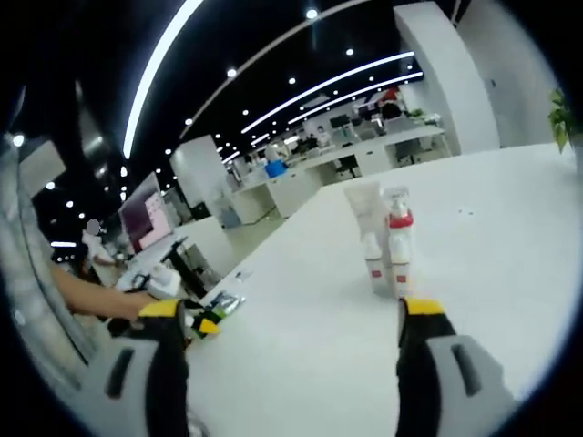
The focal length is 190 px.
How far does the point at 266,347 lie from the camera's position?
0.895 feet

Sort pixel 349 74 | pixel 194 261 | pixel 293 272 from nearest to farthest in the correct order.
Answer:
pixel 293 272 < pixel 194 261 < pixel 349 74

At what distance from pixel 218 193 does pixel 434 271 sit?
4729mm

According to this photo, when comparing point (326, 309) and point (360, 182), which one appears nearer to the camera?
point (326, 309)

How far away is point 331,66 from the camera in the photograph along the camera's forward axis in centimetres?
338.5

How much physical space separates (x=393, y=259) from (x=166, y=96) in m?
3.546

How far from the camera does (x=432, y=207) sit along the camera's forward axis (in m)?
0.427

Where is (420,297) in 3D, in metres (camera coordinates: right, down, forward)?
(0.203, 0.127, 0.231)

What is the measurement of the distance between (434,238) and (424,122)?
465.3 cm

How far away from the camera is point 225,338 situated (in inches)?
12.71

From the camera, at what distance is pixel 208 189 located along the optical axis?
14.097 feet

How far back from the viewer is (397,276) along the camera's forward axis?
230mm

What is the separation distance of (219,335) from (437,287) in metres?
0.434

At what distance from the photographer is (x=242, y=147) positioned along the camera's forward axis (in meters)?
5.096

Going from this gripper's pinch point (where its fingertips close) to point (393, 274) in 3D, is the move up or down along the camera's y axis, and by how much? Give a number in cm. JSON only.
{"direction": "down", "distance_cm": 2.6}

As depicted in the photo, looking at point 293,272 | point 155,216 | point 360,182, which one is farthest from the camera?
point 360,182

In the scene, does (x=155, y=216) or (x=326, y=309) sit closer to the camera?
(x=326, y=309)

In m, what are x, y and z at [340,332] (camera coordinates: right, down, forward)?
(0.075, 0.179, 0.250)

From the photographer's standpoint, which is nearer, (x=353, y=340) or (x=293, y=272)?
(x=353, y=340)

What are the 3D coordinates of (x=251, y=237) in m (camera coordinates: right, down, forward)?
(-0.685, 0.344, 3.212)

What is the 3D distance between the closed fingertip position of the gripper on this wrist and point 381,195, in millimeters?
187

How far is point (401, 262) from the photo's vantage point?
0.219 m

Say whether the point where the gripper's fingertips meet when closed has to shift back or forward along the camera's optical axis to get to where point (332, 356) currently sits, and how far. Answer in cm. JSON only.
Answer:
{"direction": "forward", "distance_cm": 8.6}

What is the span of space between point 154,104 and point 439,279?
3723mm

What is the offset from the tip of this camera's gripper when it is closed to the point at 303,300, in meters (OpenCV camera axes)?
(0.012, 0.112, 0.228)

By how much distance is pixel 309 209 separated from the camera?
2.834ft

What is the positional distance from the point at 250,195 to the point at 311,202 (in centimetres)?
308.2
